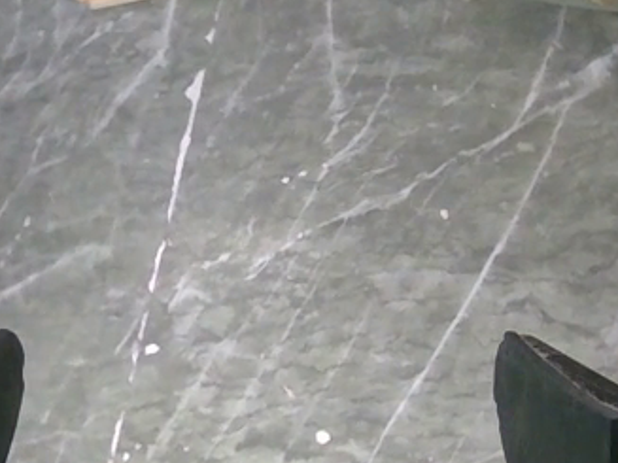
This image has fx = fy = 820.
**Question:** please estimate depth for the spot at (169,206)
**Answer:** Approximately 48.9 cm

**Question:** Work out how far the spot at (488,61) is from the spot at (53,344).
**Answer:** Approximately 29.9 cm

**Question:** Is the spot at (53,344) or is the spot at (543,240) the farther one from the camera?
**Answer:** The spot at (53,344)

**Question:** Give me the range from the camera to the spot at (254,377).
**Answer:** Approximately 43.7 cm

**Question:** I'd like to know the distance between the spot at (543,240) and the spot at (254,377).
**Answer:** Approximately 16.5 cm

